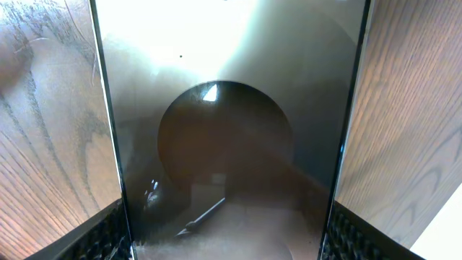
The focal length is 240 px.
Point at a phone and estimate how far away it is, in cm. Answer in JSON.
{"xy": [229, 72], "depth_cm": 6.9}
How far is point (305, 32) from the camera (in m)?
0.065
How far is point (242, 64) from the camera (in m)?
0.068
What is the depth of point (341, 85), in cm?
7.0
